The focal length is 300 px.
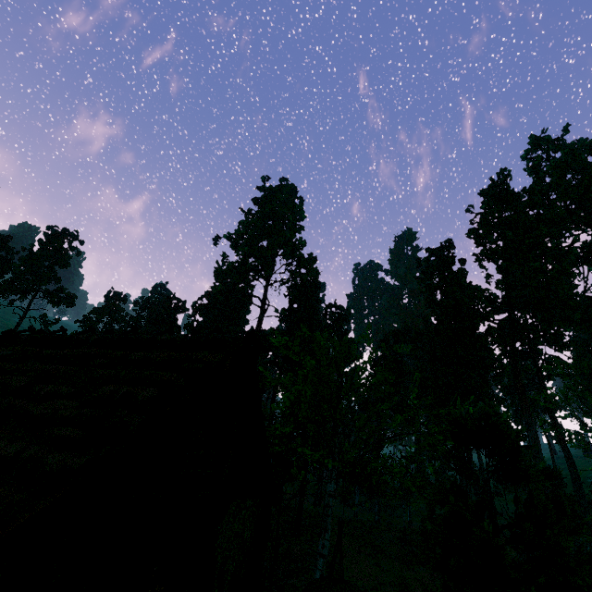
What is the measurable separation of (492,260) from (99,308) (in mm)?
64528

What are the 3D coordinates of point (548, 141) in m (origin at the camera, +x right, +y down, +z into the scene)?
(37.74, -23.11, 44.16)

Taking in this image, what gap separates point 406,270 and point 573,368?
5059cm

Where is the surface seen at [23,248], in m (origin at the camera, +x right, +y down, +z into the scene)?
(-45.21, -7.91, 49.12)

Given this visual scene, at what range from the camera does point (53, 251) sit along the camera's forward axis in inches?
1953

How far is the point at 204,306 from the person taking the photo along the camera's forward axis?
5409 cm

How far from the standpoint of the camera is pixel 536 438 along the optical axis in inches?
1139

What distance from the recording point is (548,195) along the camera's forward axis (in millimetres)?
46594

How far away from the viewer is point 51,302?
4666 cm

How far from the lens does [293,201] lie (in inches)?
2127

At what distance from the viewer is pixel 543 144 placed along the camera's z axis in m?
45.2

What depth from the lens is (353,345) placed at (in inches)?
502

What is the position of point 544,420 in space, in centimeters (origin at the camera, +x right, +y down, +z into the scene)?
(2685, 1345, 3200)

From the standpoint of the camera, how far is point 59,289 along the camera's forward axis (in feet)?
163
